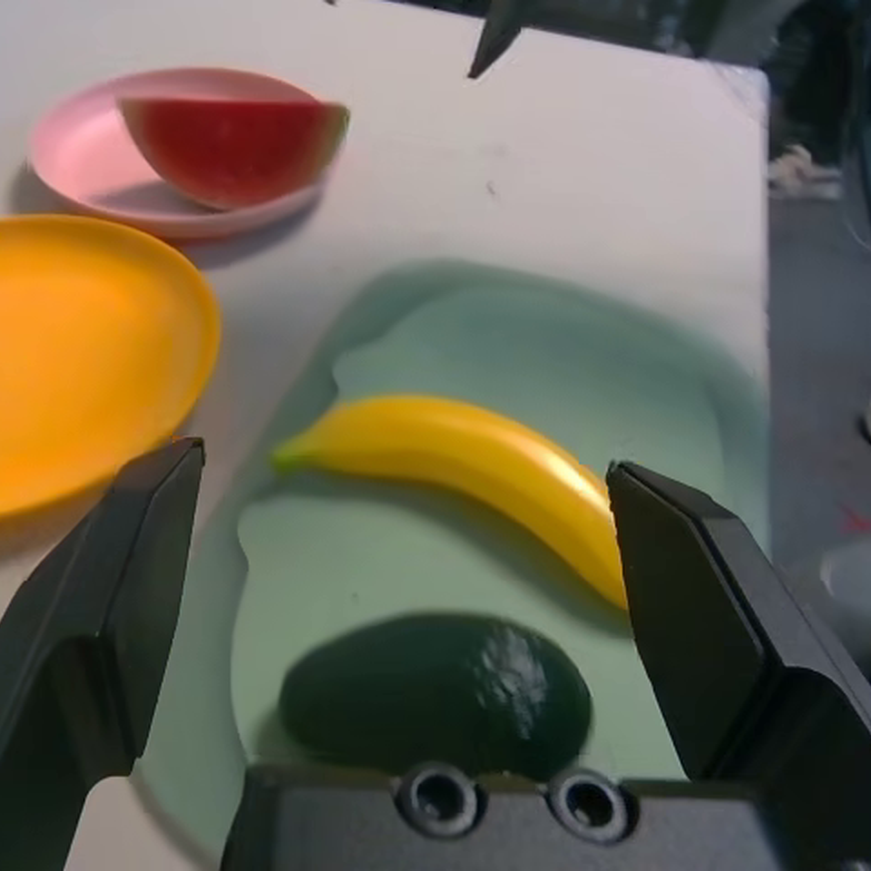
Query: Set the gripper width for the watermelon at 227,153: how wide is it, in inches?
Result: 2.2 inches.
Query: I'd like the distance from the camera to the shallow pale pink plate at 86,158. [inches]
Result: 18.0 inches.
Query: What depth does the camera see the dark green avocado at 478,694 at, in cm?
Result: 18.4 centimetres.
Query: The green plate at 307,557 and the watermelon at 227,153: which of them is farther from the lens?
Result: The watermelon.
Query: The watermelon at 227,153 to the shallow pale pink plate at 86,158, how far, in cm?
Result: 11.8 centimetres.
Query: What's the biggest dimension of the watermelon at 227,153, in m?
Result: 0.111 metres.
